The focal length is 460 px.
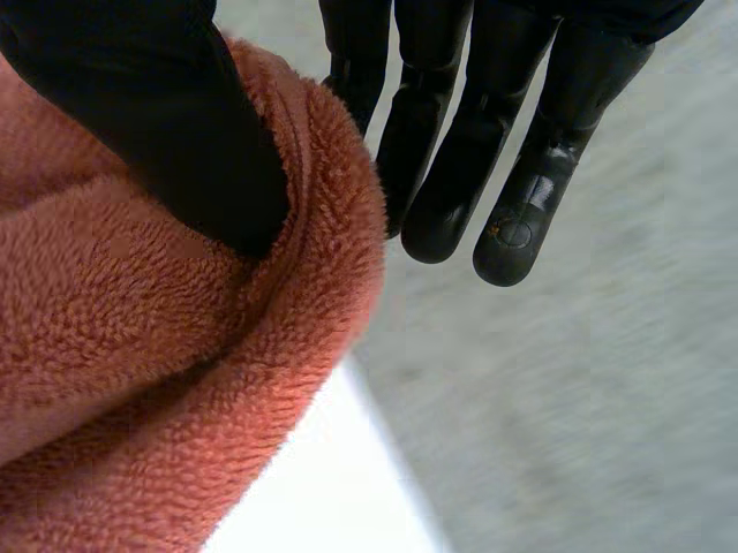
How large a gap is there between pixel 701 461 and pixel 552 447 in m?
0.150

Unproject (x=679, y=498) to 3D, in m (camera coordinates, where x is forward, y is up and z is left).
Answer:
(0.496, -0.249, -0.347)

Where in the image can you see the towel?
(151, 381)

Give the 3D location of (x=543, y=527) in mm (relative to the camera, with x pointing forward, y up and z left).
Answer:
(549, -311, -218)

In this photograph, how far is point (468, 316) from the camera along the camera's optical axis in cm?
60.3

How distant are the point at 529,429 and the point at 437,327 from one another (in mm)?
170

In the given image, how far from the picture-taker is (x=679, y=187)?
51.4 centimetres

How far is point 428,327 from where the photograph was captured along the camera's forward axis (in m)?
0.624

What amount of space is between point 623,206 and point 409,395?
361mm

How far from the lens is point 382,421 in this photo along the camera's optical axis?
583 millimetres

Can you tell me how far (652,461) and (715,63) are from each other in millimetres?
455

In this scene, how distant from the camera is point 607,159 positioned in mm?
547

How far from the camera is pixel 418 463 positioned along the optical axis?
0.602 m

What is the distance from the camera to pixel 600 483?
528mm

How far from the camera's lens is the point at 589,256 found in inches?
21.56

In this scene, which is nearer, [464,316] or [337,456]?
[337,456]

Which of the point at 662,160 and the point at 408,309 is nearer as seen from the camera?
the point at 662,160

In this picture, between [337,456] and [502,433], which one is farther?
[502,433]
